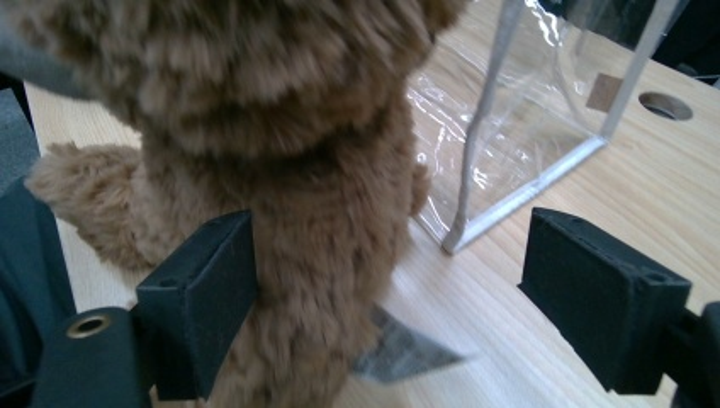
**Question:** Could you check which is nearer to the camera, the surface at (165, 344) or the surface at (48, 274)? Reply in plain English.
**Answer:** The surface at (165, 344) is the nearer one.

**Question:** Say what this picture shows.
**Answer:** A brown plush toy stands on a light wooden table between the black jaws of a gripper, with a clear plastic bag behind it.

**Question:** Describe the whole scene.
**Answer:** A fluffy brown stuffed toy fills much of the left side of the view, with a greyish tag sticking out near its bottom. Behind it, a clear plastic bag with pale edging sits on a light wooden table that has a round hole in it. Two black gripper jaws reach in from the left and right, and some dark fabric is visible at the left edge.

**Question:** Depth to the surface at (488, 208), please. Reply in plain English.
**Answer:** Maybe 10.4 inches.

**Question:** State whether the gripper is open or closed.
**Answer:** The gripper is open.

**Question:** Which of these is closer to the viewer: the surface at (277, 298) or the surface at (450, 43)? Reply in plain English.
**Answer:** That's the surface at (277, 298).

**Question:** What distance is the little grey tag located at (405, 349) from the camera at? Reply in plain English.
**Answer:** 7.8 inches, roughly.

